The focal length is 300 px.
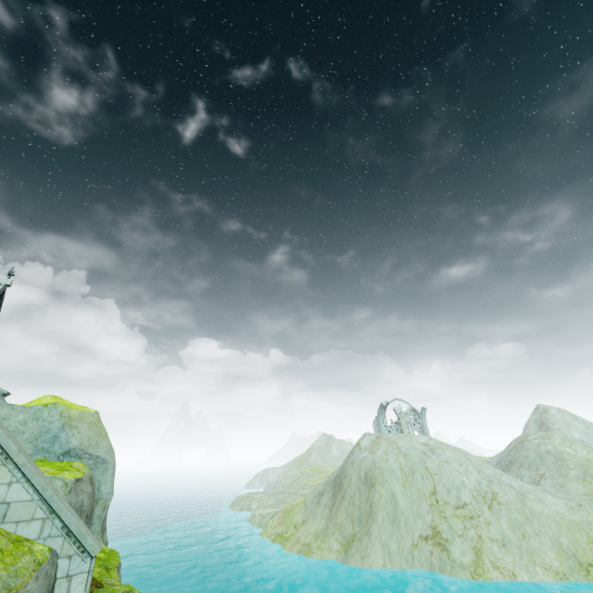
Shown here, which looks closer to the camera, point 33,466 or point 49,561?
point 49,561

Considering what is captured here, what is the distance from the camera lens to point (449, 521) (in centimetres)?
2156

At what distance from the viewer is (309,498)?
3108 centimetres

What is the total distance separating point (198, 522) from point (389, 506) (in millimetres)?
44094

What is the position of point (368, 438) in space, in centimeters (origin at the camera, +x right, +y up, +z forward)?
(707, -1399, 2917)

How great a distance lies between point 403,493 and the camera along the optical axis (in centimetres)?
2352

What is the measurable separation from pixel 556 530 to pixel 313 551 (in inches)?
680

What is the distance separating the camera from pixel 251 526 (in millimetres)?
35875

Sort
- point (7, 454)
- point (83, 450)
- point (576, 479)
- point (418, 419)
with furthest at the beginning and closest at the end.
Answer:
point (418, 419)
point (576, 479)
point (83, 450)
point (7, 454)

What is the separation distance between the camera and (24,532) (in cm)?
670

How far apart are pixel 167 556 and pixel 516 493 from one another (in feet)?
120

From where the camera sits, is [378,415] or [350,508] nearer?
[350,508]

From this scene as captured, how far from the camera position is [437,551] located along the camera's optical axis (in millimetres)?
20250

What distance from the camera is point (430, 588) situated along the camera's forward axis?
63.7ft

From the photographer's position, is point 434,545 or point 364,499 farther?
point 364,499

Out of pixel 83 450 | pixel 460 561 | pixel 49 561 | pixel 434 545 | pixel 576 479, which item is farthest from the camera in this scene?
pixel 576 479

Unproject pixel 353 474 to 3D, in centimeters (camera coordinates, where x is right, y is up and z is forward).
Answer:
(514, -1607, 2672)

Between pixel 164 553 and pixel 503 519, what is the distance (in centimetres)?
3642

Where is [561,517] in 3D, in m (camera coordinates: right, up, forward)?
(18.09, -15.06, 20.20)

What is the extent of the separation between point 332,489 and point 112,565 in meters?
23.7

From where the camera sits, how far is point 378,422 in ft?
183

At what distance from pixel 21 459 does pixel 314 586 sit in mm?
23201

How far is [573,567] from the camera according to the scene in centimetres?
1809
